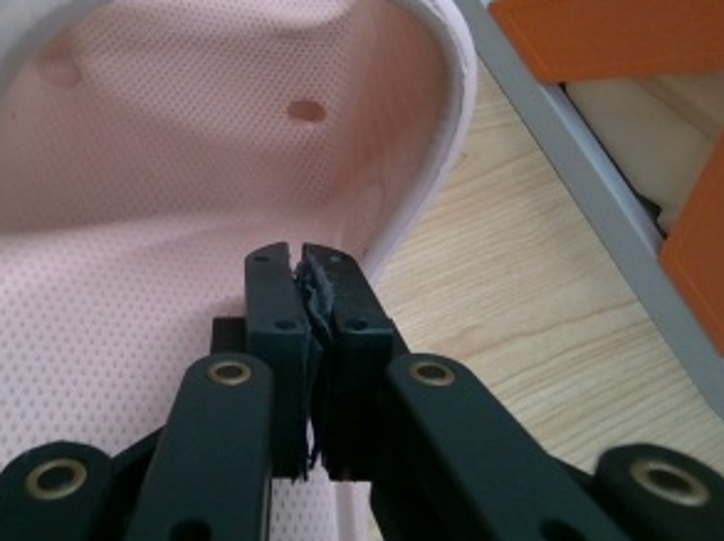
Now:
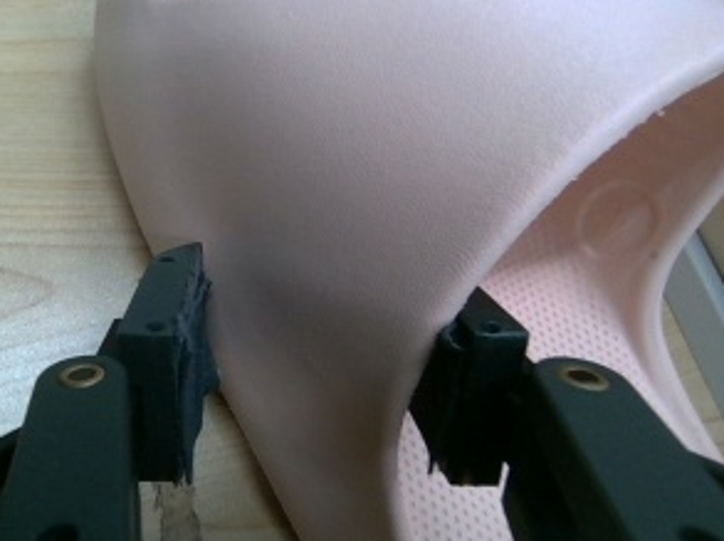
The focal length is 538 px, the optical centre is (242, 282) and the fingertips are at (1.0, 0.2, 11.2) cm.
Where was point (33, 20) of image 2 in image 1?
out of view
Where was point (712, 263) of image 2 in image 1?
[600, 146]
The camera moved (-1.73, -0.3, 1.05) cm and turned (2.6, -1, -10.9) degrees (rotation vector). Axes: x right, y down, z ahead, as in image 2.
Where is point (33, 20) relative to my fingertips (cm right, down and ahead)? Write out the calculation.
In image 1: out of view, so can't triangulate
Depth ≈ 13.9 cm
Right of the camera = (x - centre x) * depth / focal length = (33 - 242) * 13.9 / 538 = -5.4 cm
Down from the camera = (y - centre y) * depth / focal length = (20 - 282) * 13.9 / 538 = -6.8 cm
From the fingertips = (right, down, depth) - fingertips = (-5.4, -6.8, 13.9) - (1.0, 0.2, 11.2) = (-6.4, -7.0, 2.7) cm
Between the fingers? no
